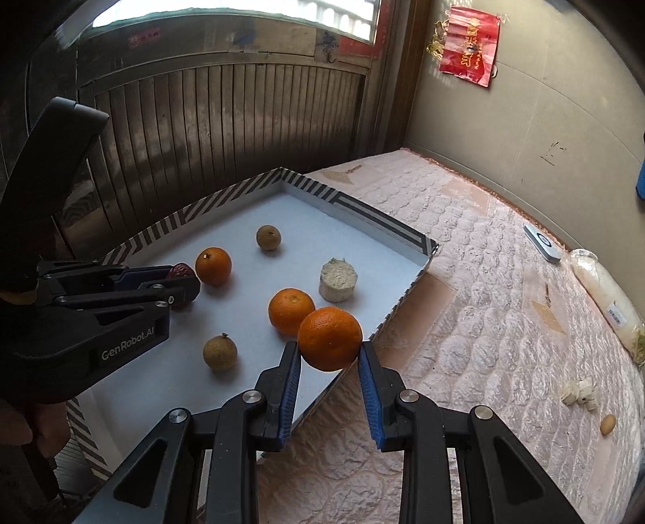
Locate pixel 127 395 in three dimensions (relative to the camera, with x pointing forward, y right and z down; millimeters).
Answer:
(130, -148, 82)

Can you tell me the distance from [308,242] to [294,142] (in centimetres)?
33.5

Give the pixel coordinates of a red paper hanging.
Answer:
(469, 44)

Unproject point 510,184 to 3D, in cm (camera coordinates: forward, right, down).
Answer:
(55.5, 57.0, -31.6)

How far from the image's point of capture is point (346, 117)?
0.528m

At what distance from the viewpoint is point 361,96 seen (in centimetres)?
50.5

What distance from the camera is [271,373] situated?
3.65 inches

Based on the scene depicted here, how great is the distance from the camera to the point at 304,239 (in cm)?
26.0

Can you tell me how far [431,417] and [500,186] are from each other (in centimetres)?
80.9

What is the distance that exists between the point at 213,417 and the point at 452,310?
219mm

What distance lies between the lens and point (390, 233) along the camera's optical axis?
0.255 m

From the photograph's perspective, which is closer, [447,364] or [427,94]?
[447,364]

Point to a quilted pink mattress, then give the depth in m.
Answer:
[483, 290], 0.241 m

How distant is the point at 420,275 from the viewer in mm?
197

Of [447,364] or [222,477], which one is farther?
[447,364]

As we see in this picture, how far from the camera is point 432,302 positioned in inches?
8.75

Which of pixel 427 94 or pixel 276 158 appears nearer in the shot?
pixel 276 158

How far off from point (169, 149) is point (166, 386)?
1.065 feet

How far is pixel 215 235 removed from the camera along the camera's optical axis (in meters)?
0.252
